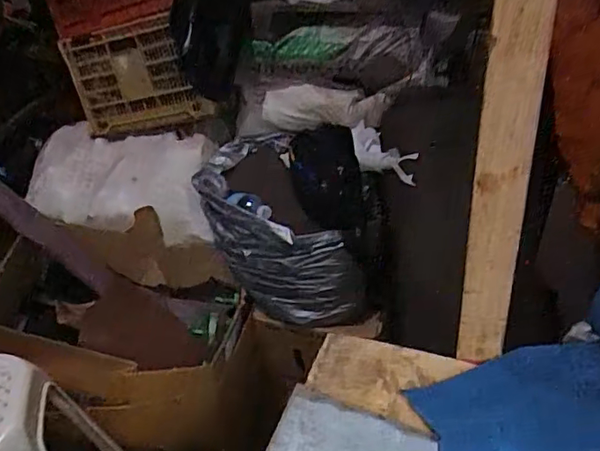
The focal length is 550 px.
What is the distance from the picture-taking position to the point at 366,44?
4.489 ft

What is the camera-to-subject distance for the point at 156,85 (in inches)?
64.05

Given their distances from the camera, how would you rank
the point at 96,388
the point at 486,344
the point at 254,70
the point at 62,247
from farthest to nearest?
the point at 62,247
the point at 254,70
the point at 96,388
the point at 486,344

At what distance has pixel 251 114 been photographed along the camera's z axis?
1.526 metres

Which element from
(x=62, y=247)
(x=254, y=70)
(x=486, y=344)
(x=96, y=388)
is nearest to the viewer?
(x=486, y=344)

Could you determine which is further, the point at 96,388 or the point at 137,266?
the point at 137,266

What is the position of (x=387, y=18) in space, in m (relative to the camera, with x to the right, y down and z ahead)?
(0.209, -0.493, 1.325)

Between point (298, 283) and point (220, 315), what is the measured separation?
0.335 metres

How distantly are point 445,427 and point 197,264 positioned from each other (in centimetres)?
123.6

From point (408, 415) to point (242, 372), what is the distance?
1024 mm

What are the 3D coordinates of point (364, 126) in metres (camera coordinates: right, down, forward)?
(0.163, -0.250, 1.400)

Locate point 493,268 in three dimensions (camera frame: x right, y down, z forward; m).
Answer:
(0.156, 0.034, 0.447)

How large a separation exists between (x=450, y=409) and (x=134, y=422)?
1148mm

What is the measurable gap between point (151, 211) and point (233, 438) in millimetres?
681

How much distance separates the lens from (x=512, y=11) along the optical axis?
34.9 cm

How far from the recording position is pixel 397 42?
1.346 meters

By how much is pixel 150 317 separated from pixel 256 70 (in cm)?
77.5

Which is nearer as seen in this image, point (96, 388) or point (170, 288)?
point (96, 388)

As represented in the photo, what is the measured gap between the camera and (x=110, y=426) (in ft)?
4.566

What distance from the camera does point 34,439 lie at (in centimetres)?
93.1

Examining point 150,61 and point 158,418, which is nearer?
point 158,418

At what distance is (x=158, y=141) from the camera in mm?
1680

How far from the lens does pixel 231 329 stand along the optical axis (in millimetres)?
1452
